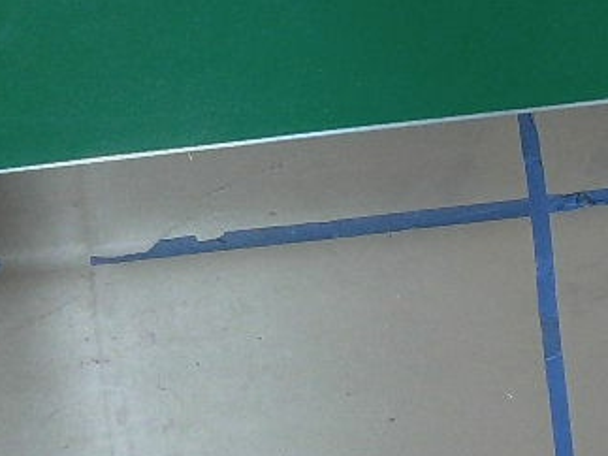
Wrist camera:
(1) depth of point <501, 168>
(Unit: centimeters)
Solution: Around 47.3 centimeters
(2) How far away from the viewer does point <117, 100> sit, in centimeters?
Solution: Around 42.5 centimeters
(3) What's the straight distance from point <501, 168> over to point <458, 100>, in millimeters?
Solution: Around 86 millimeters
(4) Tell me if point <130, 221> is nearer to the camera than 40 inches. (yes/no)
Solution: Yes
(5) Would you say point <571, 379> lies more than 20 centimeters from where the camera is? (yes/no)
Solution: Yes
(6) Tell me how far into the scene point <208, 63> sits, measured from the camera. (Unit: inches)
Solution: Around 16.4 inches
